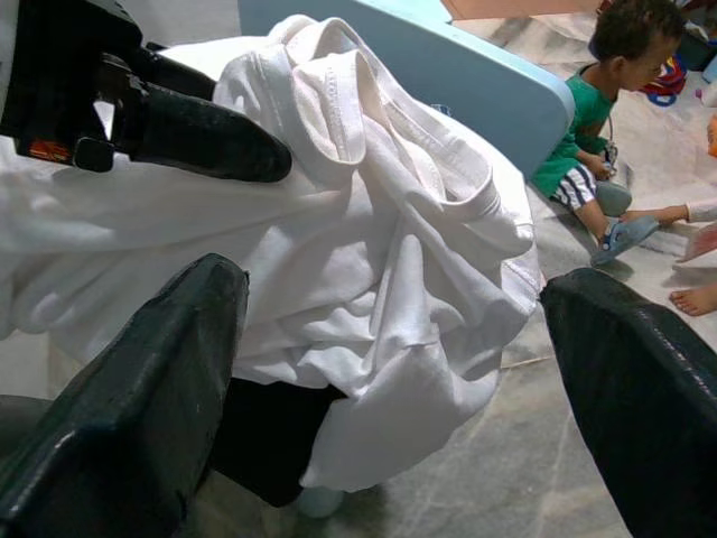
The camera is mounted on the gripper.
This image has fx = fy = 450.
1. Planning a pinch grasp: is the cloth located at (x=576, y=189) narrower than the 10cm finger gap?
yes
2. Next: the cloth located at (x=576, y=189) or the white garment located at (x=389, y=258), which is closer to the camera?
the white garment
